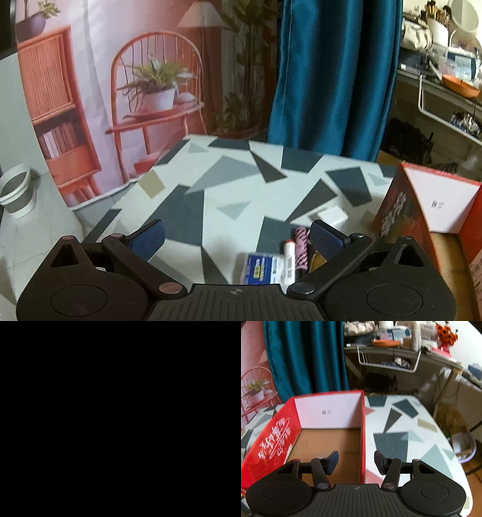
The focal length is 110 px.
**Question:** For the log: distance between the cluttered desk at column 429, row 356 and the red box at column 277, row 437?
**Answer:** 25.2 inches.

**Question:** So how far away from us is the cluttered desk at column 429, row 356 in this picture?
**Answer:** 13.8 inches.

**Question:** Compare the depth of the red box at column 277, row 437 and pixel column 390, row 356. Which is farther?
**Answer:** Pixel column 390, row 356.

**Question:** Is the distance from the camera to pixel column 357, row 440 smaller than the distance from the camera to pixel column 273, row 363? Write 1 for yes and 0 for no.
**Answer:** 1

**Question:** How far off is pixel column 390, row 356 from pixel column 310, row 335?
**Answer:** 18.4 inches.

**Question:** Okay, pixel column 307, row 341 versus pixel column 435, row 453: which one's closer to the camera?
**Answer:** Pixel column 435, row 453.

